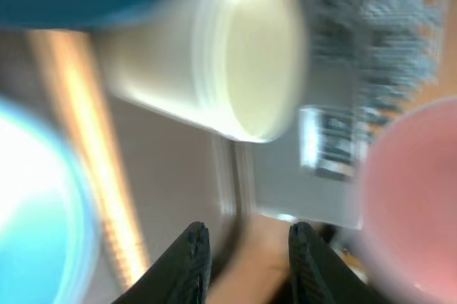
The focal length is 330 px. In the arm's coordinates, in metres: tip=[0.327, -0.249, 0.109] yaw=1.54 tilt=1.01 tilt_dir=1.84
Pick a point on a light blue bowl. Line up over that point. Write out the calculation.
Light blue bowl: pixel (32, 267)
Spot straight below the gripper: (47, 163)
Offset right in the picture ≈ -0.022 m
Offset up in the picture ≈ -0.034 m
Picture right, in the arm's axes = (cos(yaw), sin(yaw)) = (cos(1.54), sin(1.54)) = (0.031, 1.000)
Picture up, in the arm's axes = (-sin(yaw), cos(yaw)) = (-1.000, 0.031)
Move = offset right * picture right + offset up * picture up = -0.022 * (0.031, 1.000) + (-0.034) * (-1.000, 0.031) = (0.033, -0.023) m
Goal = tip + move = (0.327, -0.249) + (0.033, -0.023) = (0.360, -0.272) m
Length of the move = sqrt(0.033^2 + (-0.023)^2) = 0.040 m
Lined up already (within 0.02 m)? 0.040 >= 0.02, so no
